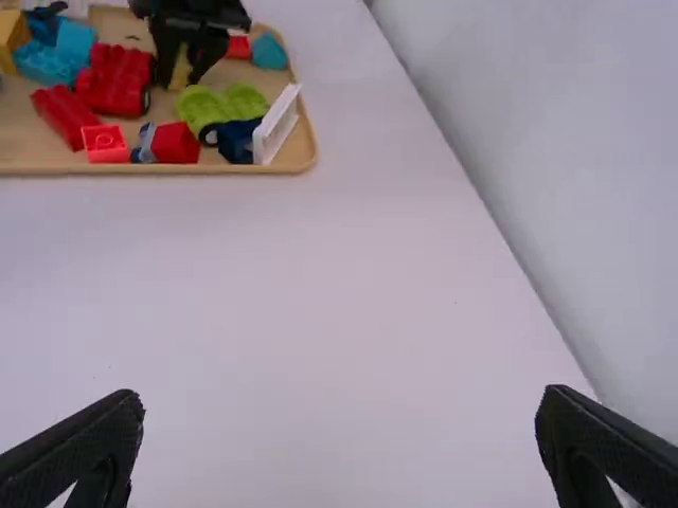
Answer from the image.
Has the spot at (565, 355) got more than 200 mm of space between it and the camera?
yep
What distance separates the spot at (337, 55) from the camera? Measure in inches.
22.7 in, roughly.
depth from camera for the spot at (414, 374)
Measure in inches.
I'd say 13.2 in.
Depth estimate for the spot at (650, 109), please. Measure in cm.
Somewhere near 32.8 cm.
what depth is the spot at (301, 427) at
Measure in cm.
29.0 cm or so.
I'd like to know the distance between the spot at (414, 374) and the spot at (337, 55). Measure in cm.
roughly 45.2 cm
